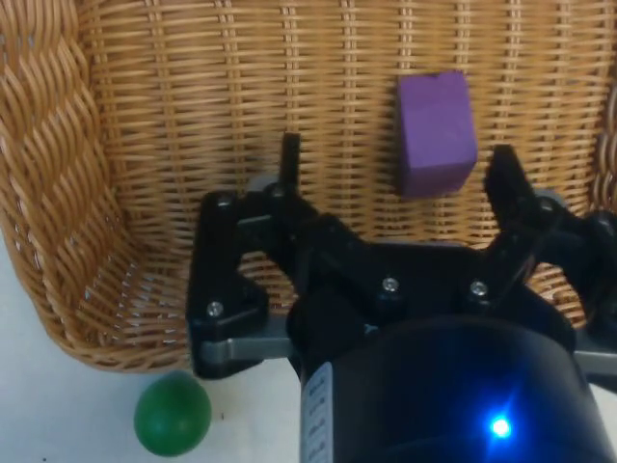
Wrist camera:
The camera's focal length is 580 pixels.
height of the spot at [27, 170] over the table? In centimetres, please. Its height is 5.7 centimetres.
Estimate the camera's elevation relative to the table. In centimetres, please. The camera is at 28.0 centimetres.
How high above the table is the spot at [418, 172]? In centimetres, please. It's 4.2 centimetres up.
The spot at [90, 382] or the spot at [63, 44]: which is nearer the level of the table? It's the spot at [90, 382].
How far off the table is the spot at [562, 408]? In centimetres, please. It's 20.1 centimetres up.
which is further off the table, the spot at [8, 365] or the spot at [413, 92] The spot at [413, 92] is higher.
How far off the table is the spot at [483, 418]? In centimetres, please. Its height is 20.5 centimetres.
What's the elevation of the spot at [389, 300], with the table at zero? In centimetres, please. Its height is 16.8 centimetres.
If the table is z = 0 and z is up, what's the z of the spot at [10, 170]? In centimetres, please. It's 6.3 centimetres up.
